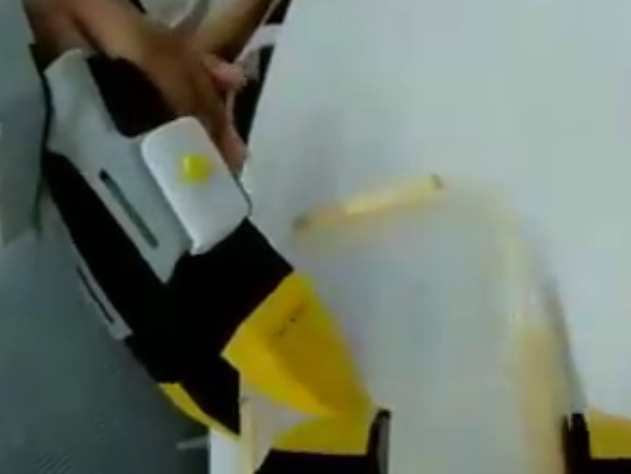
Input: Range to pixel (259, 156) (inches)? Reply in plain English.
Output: Pixel (259, 156) lies at roughly 14.3 inches from the camera.
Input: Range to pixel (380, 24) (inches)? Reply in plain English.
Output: Pixel (380, 24) lies at roughly 13.5 inches from the camera.
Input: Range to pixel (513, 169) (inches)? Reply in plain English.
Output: Pixel (513, 169) lies at roughly 8.3 inches from the camera.
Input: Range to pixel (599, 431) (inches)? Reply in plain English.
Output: Pixel (599, 431) lies at roughly 3.3 inches from the camera.
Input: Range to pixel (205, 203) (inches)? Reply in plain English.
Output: Pixel (205, 203) lies at roughly 4.2 inches from the camera.
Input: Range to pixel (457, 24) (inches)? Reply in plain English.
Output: Pixel (457, 24) lies at roughly 11.3 inches from the camera.
